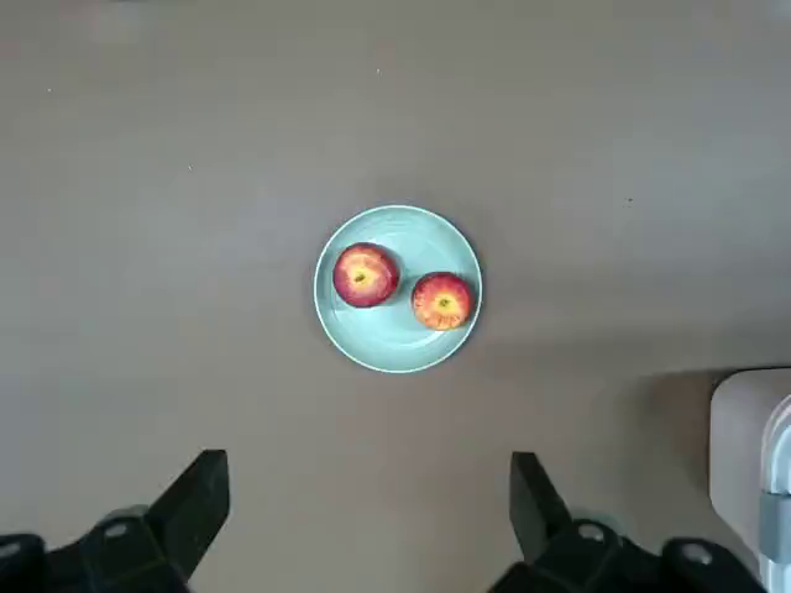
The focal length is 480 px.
Along the tool's pointing axis, how far past the tip is the red apple at [366, 274]? A rough figure will do. Don't use digits. -> thirty-eight centimetres
For pointing straight at the red apple at [366, 274], is the needed shift up or down in the camera frame? -> up
fingers to the green plate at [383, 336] how far
A rough figure will do. Don't use digits. -> forty-four centimetres
How should I move, left or right, to get my gripper in line with the red apple at [366, 274]? -> left
